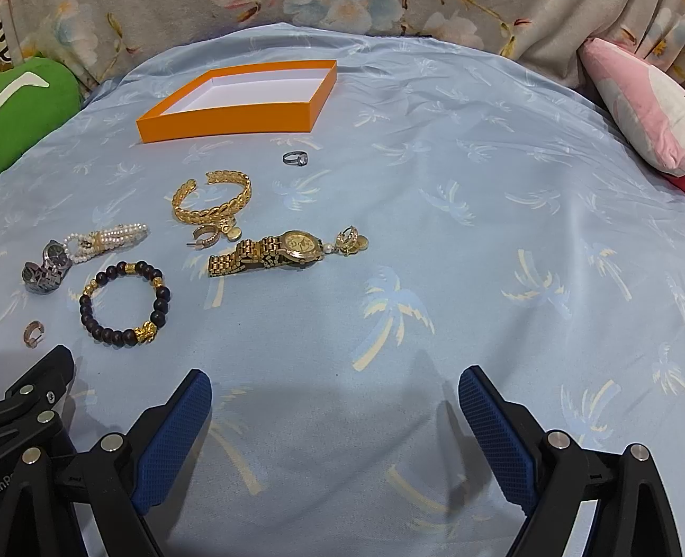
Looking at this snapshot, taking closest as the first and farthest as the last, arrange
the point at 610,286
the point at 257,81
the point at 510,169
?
the point at 610,286, the point at 510,169, the point at 257,81

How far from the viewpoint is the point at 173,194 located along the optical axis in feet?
0.746

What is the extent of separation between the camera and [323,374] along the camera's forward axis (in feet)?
0.433

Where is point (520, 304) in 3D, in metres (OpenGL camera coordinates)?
(0.094, -0.014, -0.154)

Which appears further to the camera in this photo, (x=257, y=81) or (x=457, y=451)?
(x=257, y=81)

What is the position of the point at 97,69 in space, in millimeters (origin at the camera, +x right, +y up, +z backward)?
(-542, 471, -462)

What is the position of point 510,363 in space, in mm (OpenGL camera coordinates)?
(77, -39, -133)

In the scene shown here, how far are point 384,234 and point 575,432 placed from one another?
5.90 inches

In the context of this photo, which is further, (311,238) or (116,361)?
(311,238)

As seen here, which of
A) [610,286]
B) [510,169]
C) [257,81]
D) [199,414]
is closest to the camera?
[199,414]

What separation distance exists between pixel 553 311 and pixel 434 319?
2.75 inches

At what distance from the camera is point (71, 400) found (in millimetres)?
112

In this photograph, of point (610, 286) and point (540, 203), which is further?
point (540, 203)

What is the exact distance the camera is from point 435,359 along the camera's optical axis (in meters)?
0.138

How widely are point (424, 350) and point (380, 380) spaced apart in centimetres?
2.5

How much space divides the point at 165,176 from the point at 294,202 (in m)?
0.135

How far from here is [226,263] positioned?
0.173m

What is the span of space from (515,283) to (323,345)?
0.111m

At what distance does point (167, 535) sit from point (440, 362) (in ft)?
0.441

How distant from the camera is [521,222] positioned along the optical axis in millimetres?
202

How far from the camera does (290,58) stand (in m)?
0.442

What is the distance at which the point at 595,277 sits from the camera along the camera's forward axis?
0.170 meters

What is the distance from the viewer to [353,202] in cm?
21.4
